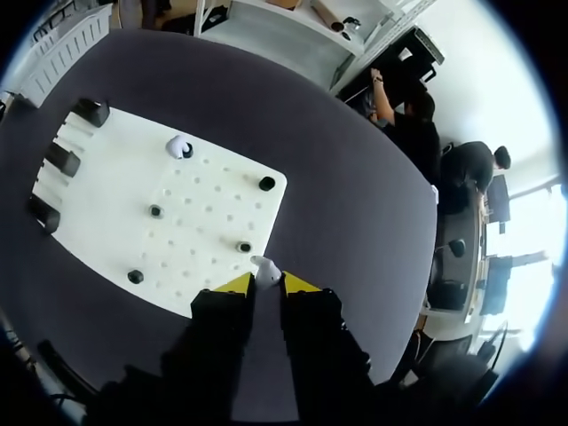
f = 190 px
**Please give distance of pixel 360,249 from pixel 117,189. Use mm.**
274 mm

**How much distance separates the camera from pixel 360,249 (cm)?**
21.1 cm

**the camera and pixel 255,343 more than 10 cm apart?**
yes

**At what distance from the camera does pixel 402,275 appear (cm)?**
23.8 cm

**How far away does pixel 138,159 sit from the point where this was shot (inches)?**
5.5 in

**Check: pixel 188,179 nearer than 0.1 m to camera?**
no

